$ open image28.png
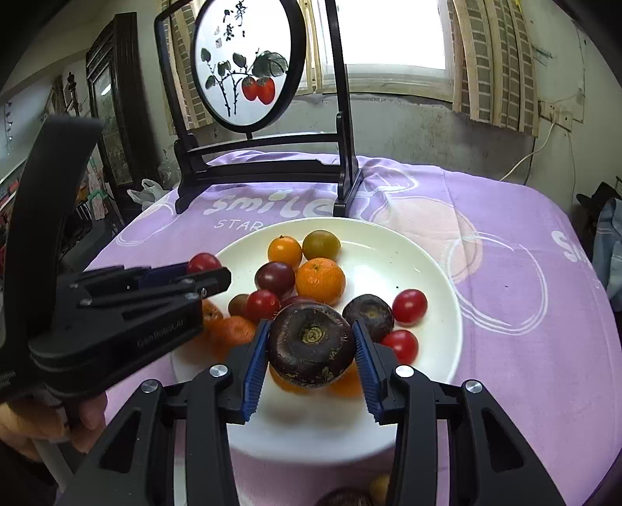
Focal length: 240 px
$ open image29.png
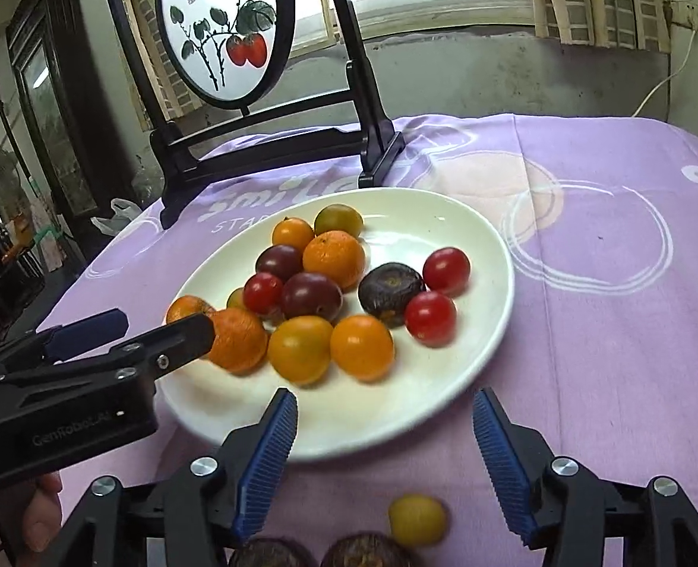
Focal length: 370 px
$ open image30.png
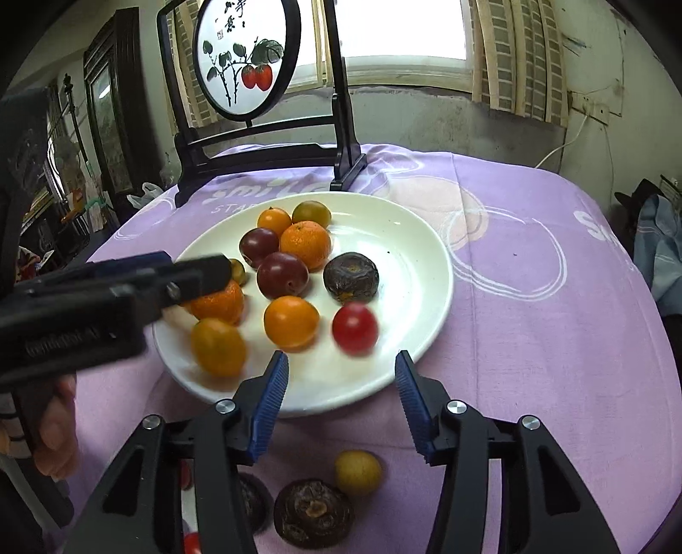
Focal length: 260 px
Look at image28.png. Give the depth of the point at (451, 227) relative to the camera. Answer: I'd estimate 11 inches.
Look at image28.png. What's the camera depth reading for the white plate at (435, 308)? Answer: Somewhere near 7 inches.
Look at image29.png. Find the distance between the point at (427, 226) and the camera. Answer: Roughly 12 inches.
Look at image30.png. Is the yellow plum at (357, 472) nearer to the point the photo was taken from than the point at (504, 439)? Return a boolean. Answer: False
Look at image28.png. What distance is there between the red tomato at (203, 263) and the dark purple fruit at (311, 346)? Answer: Best guess: 4 inches.
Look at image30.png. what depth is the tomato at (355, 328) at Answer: 6 inches.
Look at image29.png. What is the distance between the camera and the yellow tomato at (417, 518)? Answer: Looks like 5 inches.
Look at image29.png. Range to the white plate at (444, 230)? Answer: Close to 11 inches.
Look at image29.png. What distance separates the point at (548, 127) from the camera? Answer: Its depth is about 15 inches.
